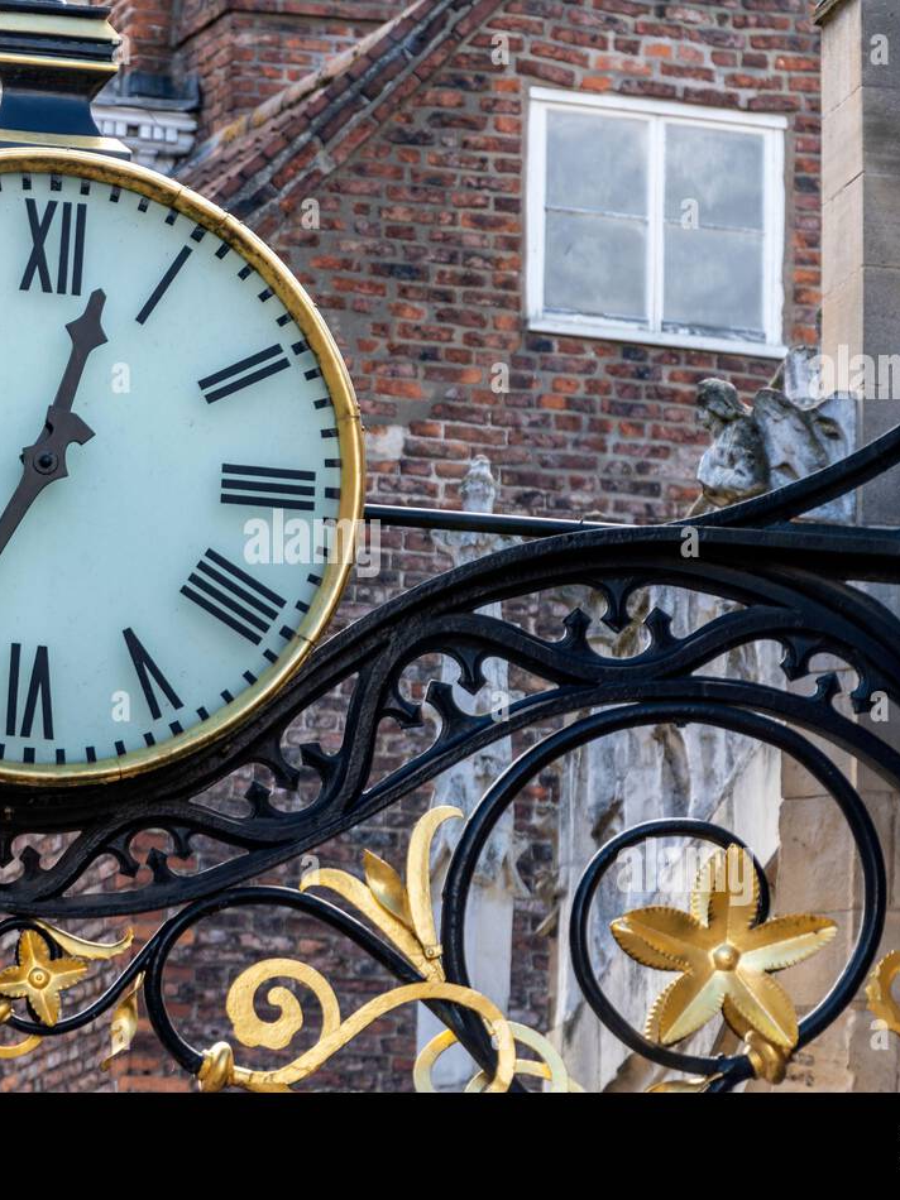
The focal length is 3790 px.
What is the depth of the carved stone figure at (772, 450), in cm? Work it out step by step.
Endpoints: (693, 505), (852, 505)
True size ≈ 33.3 cm
Size in the image = 852 − 693 = 159 px
Depth = focal length × true size ÷ size in the image = 3790 × 33.3 ÷ 159 = 793.8 cm
